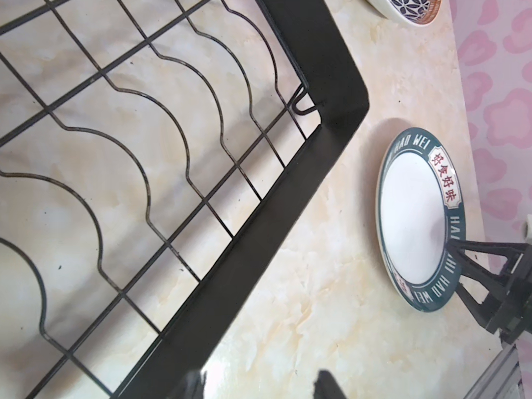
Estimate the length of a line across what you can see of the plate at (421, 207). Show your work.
Real size ≈ 20.2 cm
Edges: (420, 128), (420, 310)
Apparent size = 310 - 128 = 182 px
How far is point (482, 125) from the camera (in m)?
0.585
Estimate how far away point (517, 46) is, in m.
0.532
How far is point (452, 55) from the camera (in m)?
0.531
